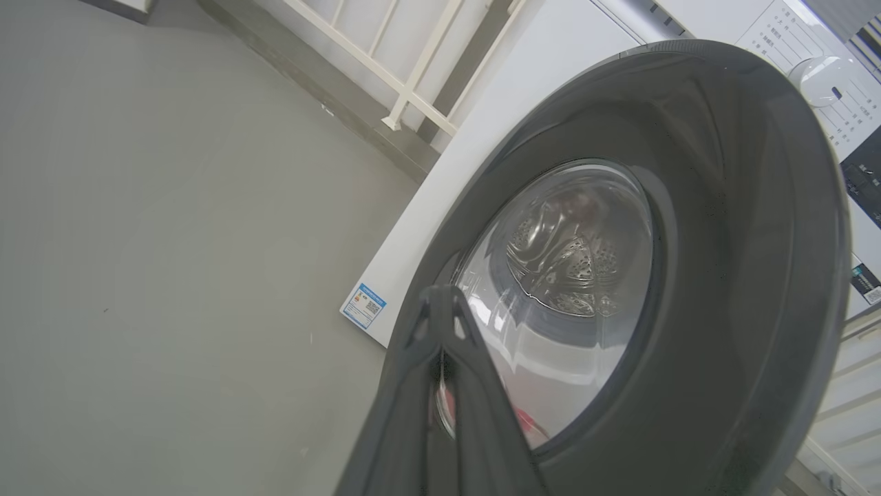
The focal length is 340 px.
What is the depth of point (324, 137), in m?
1.261
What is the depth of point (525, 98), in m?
0.466
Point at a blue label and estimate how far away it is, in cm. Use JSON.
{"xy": [363, 304], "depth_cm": 73.2}
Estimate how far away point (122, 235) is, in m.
0.633
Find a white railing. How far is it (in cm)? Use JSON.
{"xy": [414, 76], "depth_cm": 135.9}
